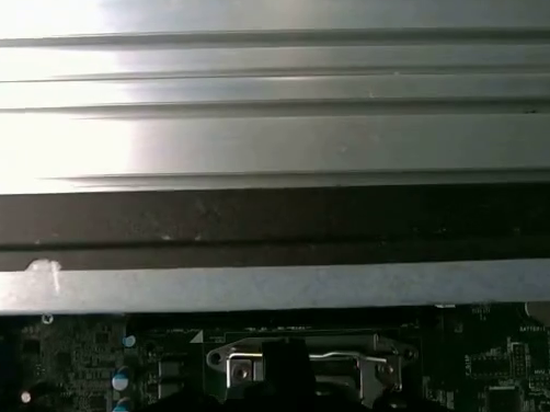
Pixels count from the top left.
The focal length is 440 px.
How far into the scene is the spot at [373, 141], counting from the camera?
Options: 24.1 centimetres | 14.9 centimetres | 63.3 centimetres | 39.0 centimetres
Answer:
24.1 centimetres
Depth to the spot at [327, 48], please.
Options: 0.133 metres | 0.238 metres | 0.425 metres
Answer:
0.238 metres
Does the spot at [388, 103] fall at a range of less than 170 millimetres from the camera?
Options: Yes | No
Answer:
No
